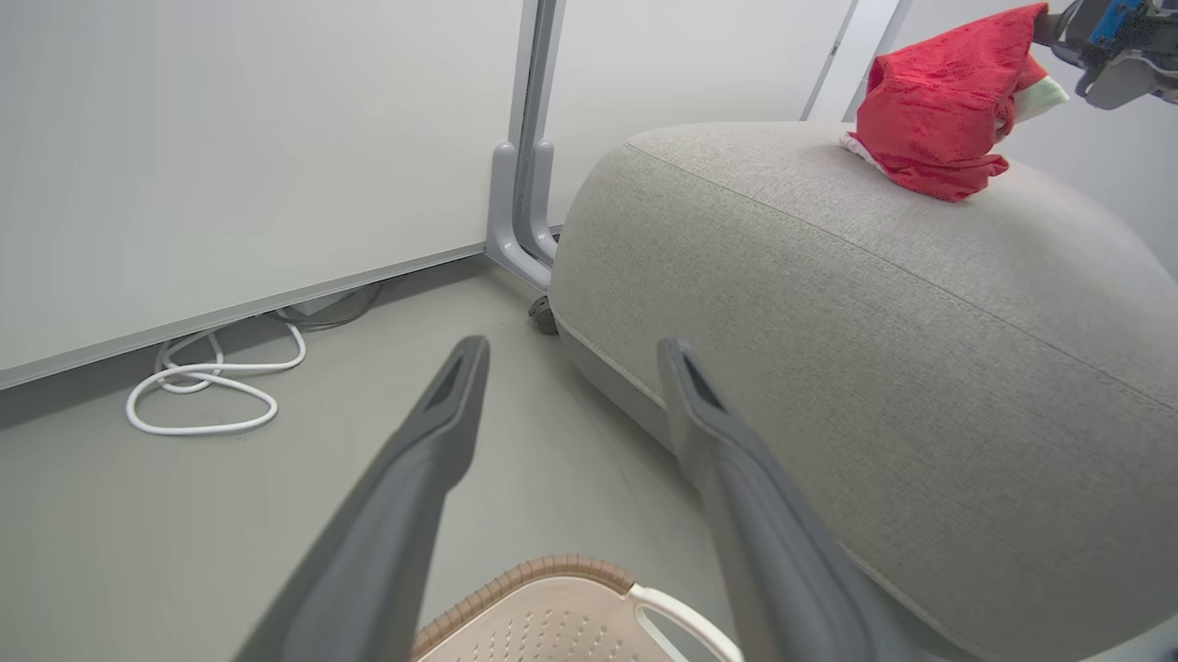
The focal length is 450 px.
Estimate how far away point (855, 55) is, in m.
1.23
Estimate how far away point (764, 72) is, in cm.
108.6
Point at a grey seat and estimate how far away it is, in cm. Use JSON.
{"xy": [934, 338], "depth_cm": 28.4}
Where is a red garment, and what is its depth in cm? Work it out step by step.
Pixel: (942, 84)
Edge pixels: (881, 56), (1013, 111)
Apparent size = sqrt((1013 - 881)^2 + (111 - 56)^2) = 143 px
True size ≈ 10.7 cm
Depth = focal length * true size / apparent size = 450 * 10.7 / 143 = 33.7 cm
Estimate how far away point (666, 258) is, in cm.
40.4
